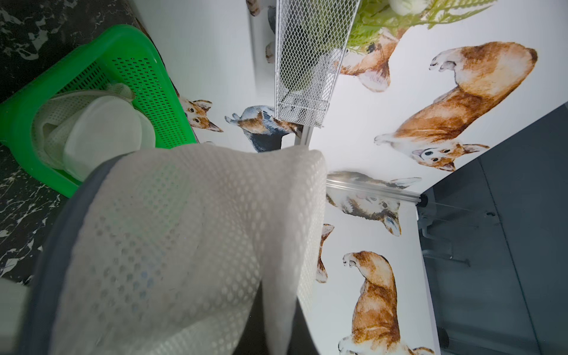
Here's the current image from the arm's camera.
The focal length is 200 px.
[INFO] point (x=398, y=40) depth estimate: 39 cm
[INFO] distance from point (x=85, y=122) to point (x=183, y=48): 28 cm
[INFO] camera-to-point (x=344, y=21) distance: 26 cm
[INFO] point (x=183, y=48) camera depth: 49 cm
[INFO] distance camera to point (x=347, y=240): 78 cm
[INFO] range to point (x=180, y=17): 43 cm
